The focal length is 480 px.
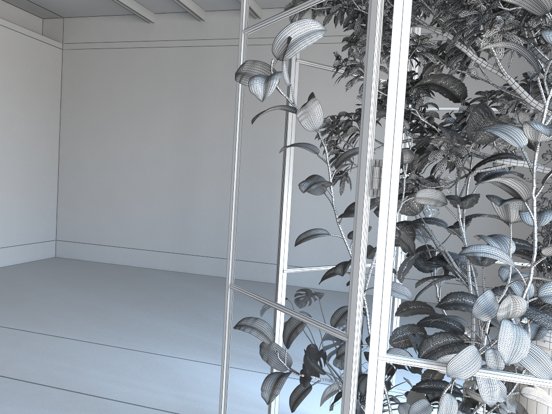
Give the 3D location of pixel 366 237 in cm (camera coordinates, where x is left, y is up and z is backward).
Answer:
(-27, -9, -143)

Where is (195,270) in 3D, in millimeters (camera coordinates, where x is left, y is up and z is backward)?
(1351, -1071, -8012)

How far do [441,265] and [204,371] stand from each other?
8.07 feet

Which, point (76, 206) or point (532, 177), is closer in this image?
point (532, 177)

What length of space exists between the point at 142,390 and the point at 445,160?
281 centimetres

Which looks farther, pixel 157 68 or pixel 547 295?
pixel 157 68

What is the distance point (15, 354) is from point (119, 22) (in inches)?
239

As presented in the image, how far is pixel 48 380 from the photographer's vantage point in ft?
12.0

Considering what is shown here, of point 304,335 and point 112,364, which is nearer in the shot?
point 112,364

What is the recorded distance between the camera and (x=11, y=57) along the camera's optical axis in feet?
24.8

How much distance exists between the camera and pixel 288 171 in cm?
249

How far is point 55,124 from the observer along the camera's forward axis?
28.1ft

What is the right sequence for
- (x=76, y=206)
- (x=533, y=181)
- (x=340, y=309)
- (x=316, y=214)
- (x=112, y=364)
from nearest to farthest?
(x=533, y=181) < (x=340, y=309) < (x=112, y=364) < (x=316, y=214) < (x=76, y=206)

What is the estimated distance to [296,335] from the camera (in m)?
1.74

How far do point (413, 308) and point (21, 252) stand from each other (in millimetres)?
7346

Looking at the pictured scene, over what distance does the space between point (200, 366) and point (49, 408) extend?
4.07 ft

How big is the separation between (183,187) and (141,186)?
0.79m

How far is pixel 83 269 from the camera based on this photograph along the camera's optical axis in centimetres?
787

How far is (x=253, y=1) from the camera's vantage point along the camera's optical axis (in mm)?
7155

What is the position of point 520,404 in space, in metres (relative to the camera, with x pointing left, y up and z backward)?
(-0.99, -0.80, -1.94)

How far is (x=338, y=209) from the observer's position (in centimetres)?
730

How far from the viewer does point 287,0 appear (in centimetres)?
711

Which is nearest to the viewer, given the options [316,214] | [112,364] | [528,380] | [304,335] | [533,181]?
[533,181]
